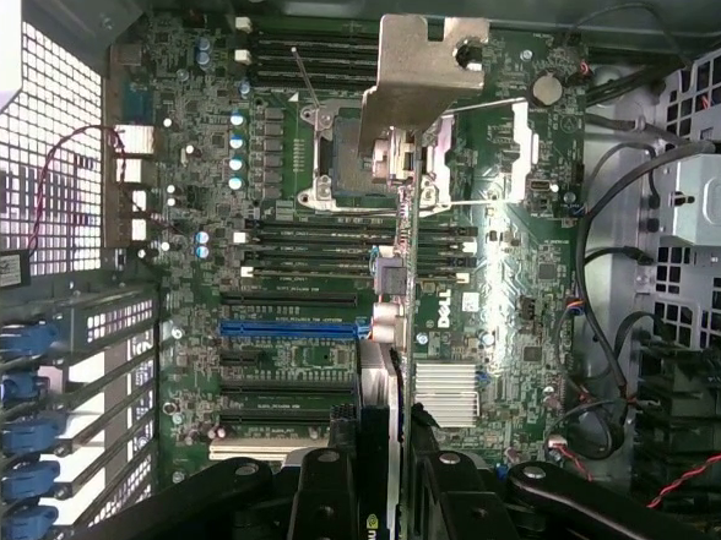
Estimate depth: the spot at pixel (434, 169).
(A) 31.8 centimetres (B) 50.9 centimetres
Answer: A
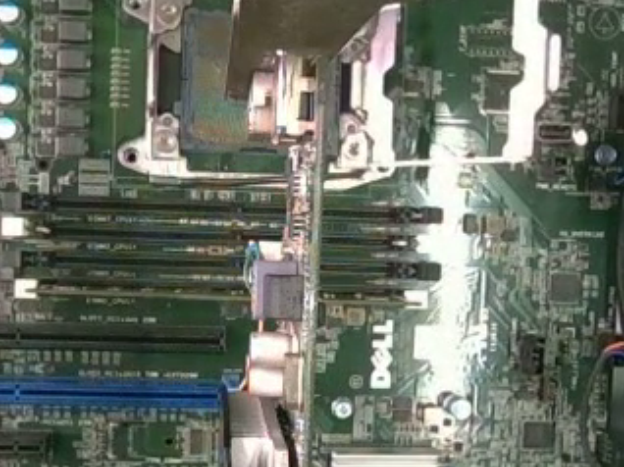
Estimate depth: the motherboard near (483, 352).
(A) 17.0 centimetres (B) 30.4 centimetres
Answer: B
